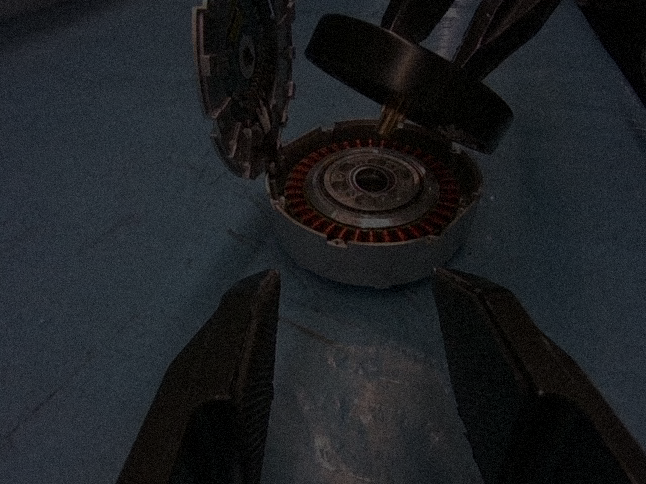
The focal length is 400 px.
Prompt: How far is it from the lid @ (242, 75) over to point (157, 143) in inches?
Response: about 5.0 inches

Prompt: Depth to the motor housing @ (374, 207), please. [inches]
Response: about 6.6 inches

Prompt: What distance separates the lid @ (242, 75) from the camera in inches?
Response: about 6.0 inches

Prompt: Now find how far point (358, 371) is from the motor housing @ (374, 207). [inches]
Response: about 2.7 inches

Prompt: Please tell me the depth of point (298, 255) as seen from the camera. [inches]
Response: about 6.5 inches

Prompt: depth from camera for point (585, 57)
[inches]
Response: about 13.9 inches

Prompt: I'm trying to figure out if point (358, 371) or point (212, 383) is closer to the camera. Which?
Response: point (212, 383)

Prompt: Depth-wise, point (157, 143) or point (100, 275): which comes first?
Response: point (100, 275)

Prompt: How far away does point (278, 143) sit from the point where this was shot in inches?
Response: about 7.4 inches

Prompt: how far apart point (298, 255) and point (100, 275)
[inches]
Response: about 3.6 inches

